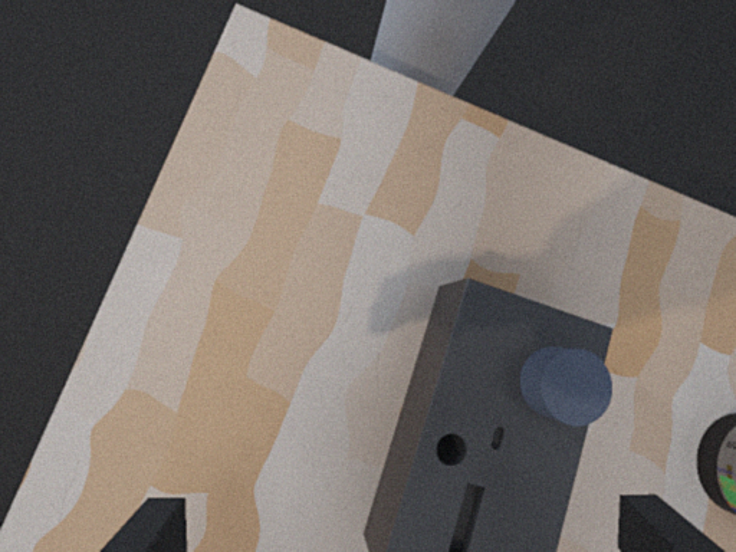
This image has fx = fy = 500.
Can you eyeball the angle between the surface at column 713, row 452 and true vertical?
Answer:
Roughly 1°
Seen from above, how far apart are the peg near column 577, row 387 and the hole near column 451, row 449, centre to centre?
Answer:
Roughly 5.7 cm
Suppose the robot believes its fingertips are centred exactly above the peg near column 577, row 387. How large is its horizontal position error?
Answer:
Roughly 9.3 cm
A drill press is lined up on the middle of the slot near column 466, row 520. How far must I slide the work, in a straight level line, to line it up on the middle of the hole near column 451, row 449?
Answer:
Roughly 3.1 cm
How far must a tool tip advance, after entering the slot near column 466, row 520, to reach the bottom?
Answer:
Roughly 0.8 cm
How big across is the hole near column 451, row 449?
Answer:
Roughly 1.4 cm
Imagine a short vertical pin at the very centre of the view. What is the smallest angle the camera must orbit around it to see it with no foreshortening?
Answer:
Roughly 81°
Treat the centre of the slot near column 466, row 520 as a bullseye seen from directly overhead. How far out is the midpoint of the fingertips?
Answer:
Roughly 5.9 cm
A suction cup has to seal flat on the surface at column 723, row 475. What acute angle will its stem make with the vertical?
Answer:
Roughly 89°
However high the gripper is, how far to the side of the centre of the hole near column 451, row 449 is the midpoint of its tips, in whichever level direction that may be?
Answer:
Roughly 4.1 cm
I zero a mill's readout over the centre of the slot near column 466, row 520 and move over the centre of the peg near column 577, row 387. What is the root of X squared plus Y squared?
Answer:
Roughly 7.3 cm
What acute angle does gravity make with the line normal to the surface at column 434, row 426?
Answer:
Roughly 0°
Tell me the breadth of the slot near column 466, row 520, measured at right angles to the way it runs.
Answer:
Roughly 0.8 cm
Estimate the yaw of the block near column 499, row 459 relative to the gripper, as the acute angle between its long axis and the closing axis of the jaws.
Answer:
Roughly 72°
